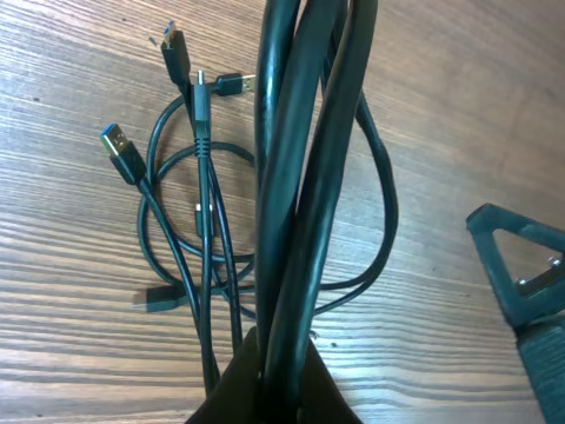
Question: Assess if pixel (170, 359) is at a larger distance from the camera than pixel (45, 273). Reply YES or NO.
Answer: YES

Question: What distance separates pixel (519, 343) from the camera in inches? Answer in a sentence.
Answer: The picture puts pixel (519, 343) at a depth of 4.8 inches.

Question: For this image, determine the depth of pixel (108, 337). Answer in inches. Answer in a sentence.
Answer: In camera coordinates, pixel (108, 337) has a depth of 11.4 inches.

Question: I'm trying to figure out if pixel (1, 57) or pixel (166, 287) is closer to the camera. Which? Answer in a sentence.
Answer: The nearer to the camera, of pixel (1, 57) and pixel (166, 287), is pixel (1, 57).

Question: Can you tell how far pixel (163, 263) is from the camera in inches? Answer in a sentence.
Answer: Pixel (163, 263) appears at a camera distance of 11.7 inches.

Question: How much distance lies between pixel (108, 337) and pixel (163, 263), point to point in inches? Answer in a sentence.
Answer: A string stretched from pixel (108, 337) to pixel (163, 263) would measure 2.7 inches.

